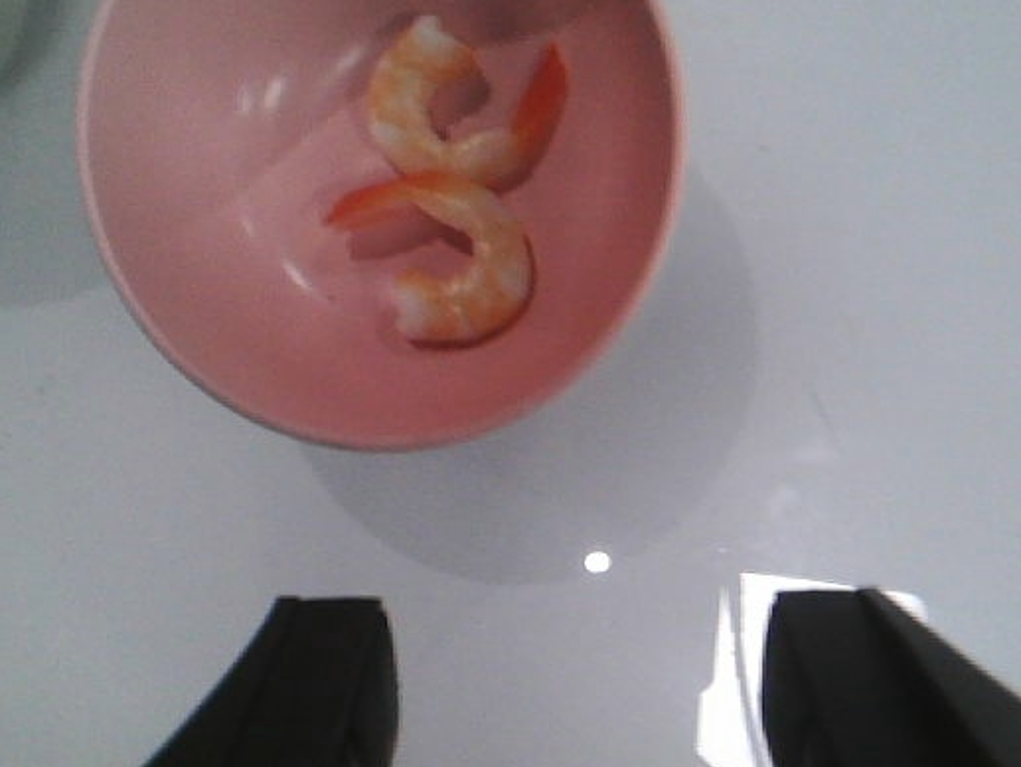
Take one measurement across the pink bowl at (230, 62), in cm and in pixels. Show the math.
Physical size ≈ 13.1 cm
Edges: (87, 200), (676, 200)
Size in pixels = 676 − 87 = 589 px
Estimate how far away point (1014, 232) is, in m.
0.26
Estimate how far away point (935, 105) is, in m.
0.26
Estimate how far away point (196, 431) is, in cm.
28.4
